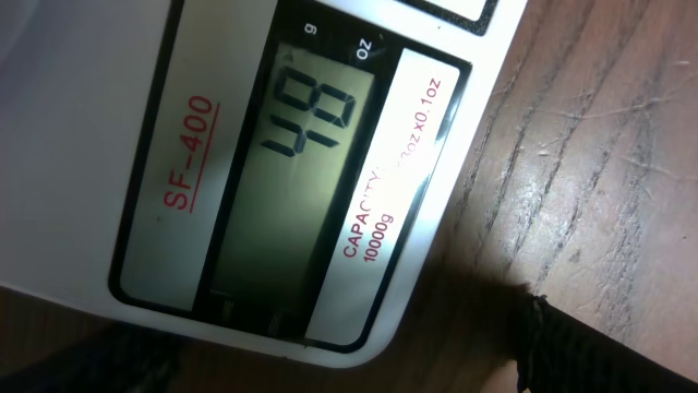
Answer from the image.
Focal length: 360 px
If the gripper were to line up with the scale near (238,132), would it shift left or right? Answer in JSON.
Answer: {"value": "left"}
